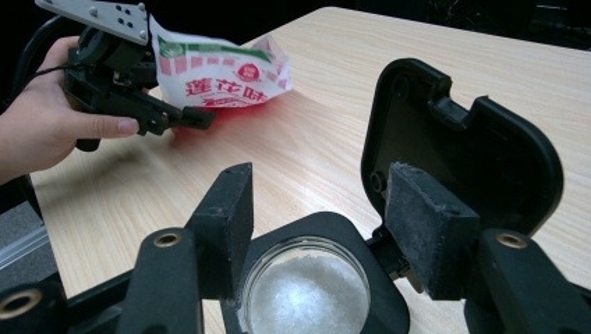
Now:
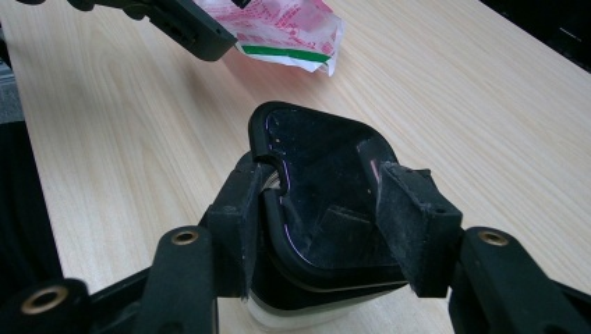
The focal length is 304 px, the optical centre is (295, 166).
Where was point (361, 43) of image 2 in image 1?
[333, 103]
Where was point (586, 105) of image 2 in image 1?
[574, 79]
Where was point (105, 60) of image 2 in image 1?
[117, 198]
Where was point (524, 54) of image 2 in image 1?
[492, 55]
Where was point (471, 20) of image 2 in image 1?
[430, 43]
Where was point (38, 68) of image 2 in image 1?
[65, 224]
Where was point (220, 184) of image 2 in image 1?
hidden
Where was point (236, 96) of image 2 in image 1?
hidden
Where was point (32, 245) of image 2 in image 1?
out of view
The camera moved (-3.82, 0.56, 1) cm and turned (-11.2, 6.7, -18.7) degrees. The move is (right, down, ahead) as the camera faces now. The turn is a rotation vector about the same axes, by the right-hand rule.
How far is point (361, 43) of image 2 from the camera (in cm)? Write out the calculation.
Same point in image 1: (333, 103)
Lens distortion: small
Corrected for the turn = (333, 103) rotated by (11.2, -6.7, 18.7) degrees = (328, 51)
Disparity in x = 328 − 361 = -33 px
Pixels from centre = 328 − 295 = 33 px
Depth = (focal length × move right − pixels from centre × move ahead) ÷ disparity = (304 × (-3.82) − 33 × 1) ÷ (-33) = (-1161.28 − 33) ÷ (-33) = -1194.28 ÷ (-33) = 36.2 cm
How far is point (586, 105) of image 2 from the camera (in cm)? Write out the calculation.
Same point in image 1: (574, 79)
Lens distortion: small
Corrected for the turn = (574, 79) rotated by (11.2, -6.7, 18.7) degrees = (546, 110)
Disparity in x = 546 − 586 = -40 px
Pixels from centre = 546 − 295 = 251 px
Depth = (focal length × move right − pixels from centre × move ahead) ÷ disparity = (304 × (-3.82) − 251 × 1) ÷ (-40) = (-1161.28 − 251) ÷ (-40) = -1412.28 ÷ (-40) = 35.3 cm
